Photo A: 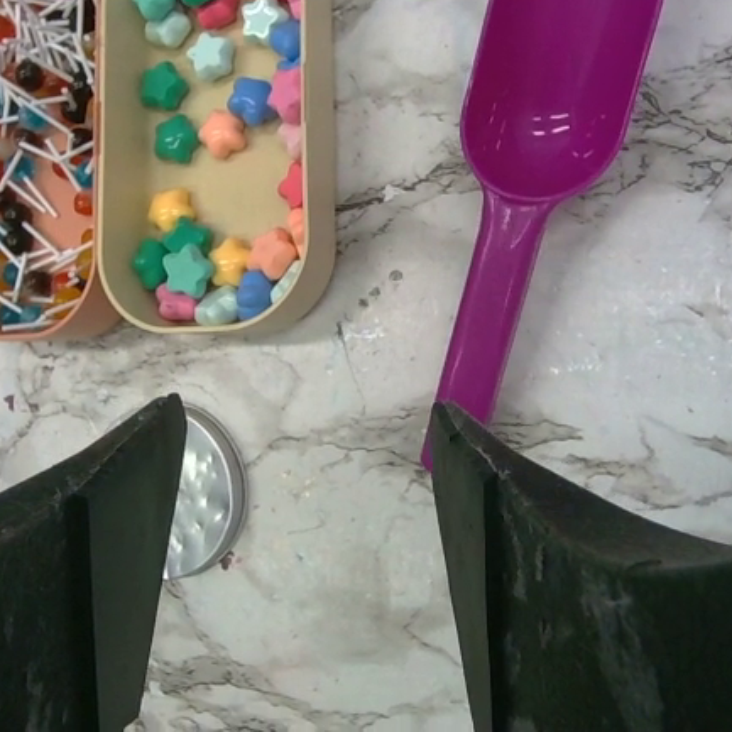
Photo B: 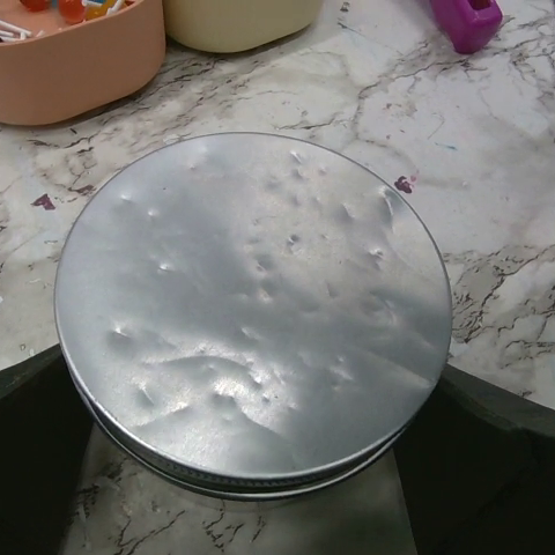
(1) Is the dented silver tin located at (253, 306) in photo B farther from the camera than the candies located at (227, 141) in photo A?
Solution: No
